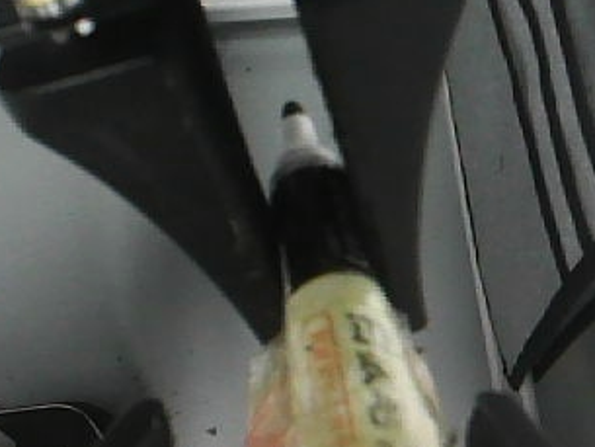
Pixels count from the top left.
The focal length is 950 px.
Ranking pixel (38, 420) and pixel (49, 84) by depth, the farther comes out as pixel (38, 420).
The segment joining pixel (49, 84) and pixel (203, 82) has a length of 0.9in.
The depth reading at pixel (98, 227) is 46.5in.
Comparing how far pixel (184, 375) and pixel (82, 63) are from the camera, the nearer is pixel (82, 63).
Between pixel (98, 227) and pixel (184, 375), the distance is 8.7in.
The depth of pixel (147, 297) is 44.9in.
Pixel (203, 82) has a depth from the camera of 4.9in.
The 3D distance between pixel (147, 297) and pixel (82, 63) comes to 41.3in.
